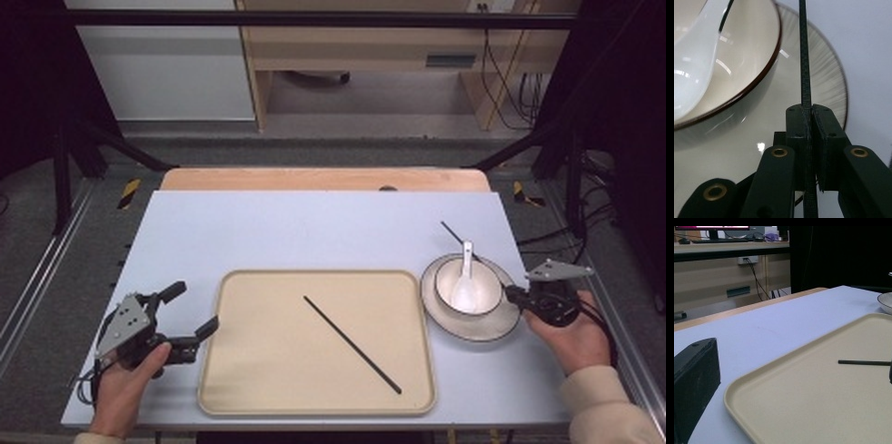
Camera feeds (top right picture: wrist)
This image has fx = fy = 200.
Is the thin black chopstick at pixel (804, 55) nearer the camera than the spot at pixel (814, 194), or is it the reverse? the spot at pixel (814, 194)
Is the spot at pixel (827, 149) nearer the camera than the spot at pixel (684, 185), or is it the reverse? the spot at pixel (827, 149)
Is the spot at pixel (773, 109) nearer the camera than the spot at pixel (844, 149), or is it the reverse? the spot at pixel (844, 149)
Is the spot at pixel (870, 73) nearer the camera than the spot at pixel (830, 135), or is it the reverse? the spot at pixel (830, 135)
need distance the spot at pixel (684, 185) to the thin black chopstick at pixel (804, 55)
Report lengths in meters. around 0.111 metres
